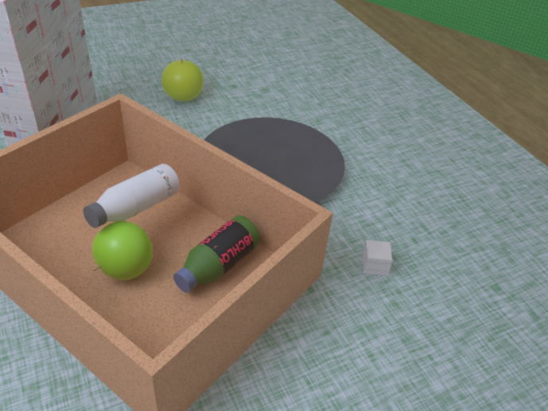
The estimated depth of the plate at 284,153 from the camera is 0.971 metres.
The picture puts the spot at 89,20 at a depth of 1.310 metres.
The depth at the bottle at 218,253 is 0.723 metres.
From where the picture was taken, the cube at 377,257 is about 0.761 metres away.
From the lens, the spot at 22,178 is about 0.778 metres away.
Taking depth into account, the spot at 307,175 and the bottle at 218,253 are 0.270 metres apart.
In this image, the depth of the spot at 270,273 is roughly 0.623 metres.
